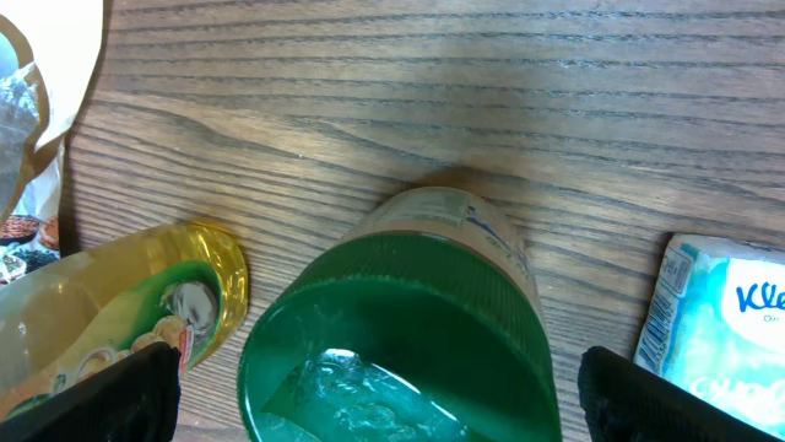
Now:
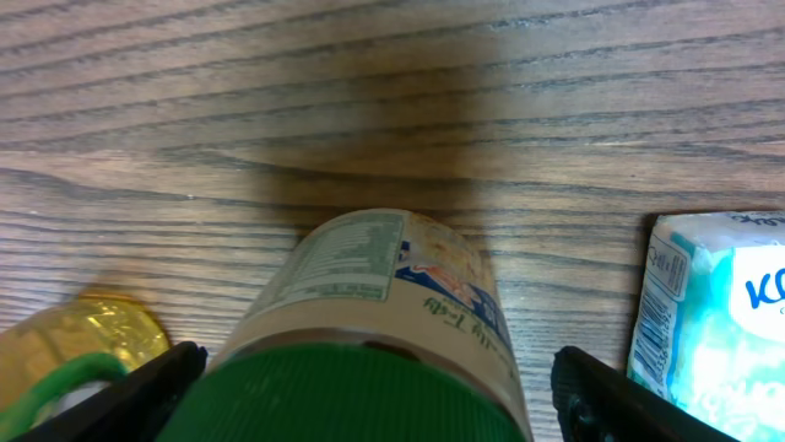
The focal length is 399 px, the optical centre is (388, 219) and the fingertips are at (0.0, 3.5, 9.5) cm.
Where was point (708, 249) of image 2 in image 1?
[708, 254]
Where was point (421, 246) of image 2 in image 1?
[483, 212]
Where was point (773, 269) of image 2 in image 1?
[760, 281]
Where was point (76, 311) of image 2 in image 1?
[189, 229]
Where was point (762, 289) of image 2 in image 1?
[749, 295]
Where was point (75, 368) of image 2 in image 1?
[190, 267]
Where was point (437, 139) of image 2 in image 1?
[505, 142]
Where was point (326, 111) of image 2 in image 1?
[424, 106]
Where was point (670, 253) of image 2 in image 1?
[678, 260]
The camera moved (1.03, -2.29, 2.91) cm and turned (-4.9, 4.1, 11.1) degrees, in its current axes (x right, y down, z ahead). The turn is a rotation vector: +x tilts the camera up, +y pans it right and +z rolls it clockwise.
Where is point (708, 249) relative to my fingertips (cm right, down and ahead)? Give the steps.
In image 1: (708, 254)
Lens distortion: small
Corrected for the turn = (708, 254) rotated by (4.9, -4.1, -11.1) degrees = (662, 163)
Shift in y = 163 - 249 = -86 px
Pixels from centre = 163 - 219 = -56 px
Depth = (focal length × move down - pixels from centre × move ahead) / shift = (399 × (-2.29) - (-56) × 2.91) / (-86) = (-913.71 - (-162.96)) / (-86) = -750.75 / (-86) = 8.7 cm
Right of the camera = (x - centre x) × depth / focal length = (708 - 388) × 8.7 / 399 = 7.0 cm
Down from the camera = (y - centre y) × depth / focal length = (249 - 219) × 8.7 / 399 = 0.7 cm
From the fingertips = (right, down, depth) - fingertips = (7.0, 0.7, 8.7) - (0.0, 3.5, 9.5) = (7.0, -2.8, -0.8) cm
Between the fingers? no
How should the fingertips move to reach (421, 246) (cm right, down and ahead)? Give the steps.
In image 1: (483, 212)
Lens distortion: small
Corrected for the turn = (483, 212) rotated by (4.9, -4.1, -11.1) degrees = (448, 163)
Shift in y = 163 - 246 = -83 px
Pixels from centre = 163 - 219 = -56 px
Depth = (focal length × move down - pixels from centre × move ahead) / shift = (399 × (-2.29) - (-56) × 2.91) / (-83) = (-913.71 - (-162.96)) / (-83) = -750.75 / (-83) = 9.0 cm
Right of the camera = (x - centre x) × depth / focal length = (421 - 388) × 9.0 / 399 = 0.7 cm
Down from the camera = (y - centre y) × depth / focal length = (246 - 219) × 9.0 / 399 = 0.6 cm
From the fingertips = (right, down, depth) - fingertips = (0.7, 0.6, 9.0) - (0.0, 3.5, 9.5) = (0.7, -2.9, -0.5) cm
Between the fingers? no
